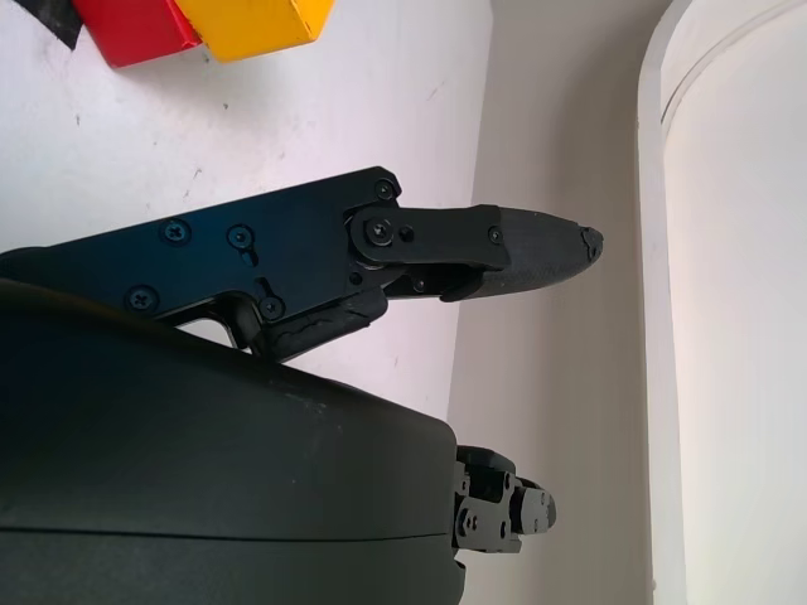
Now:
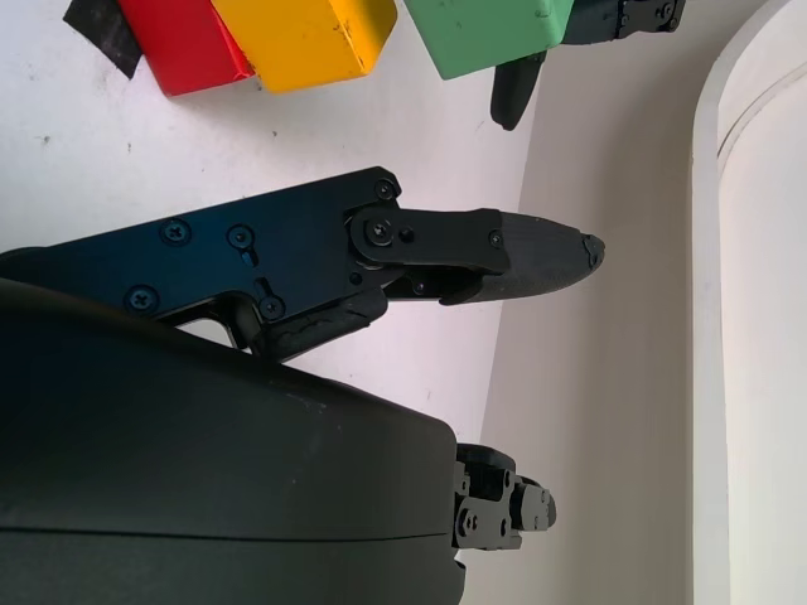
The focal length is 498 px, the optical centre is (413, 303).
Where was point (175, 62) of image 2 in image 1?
[119, 32]
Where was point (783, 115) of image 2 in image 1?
[720, 77]
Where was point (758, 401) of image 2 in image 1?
[702, 349]
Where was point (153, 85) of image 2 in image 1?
[97, 56]
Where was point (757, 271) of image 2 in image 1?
[699, 228]
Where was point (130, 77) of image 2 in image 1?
[72, 48]
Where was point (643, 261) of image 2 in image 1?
[595, 223]
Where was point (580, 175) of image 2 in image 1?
[533, 142]
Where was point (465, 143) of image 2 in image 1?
[418, 112]
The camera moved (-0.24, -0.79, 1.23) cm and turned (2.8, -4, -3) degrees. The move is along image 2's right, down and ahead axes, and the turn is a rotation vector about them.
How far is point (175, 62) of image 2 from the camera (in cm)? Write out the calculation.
In image 1: (119, 32)
Lens distortion: small
Corrected for the turn = (119, 32) rotated by (-2.8, 4, 3) degrees = (183, 59)
Disparity in x = 183 - 175 = 8 px, too small to triangulate
Estimated depth ≈ 20.6 cm
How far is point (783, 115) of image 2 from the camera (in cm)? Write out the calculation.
In image 1: (720, 77)
Lens distortion: small
Corrected for the turn = (720, 77) rotated by (-2.8, 4, 3) degrees = (775, 113)
Disparity in x = 775 - 783 = -8 px, too small to triangulate
Estimated depth ≈ 70.5 cm
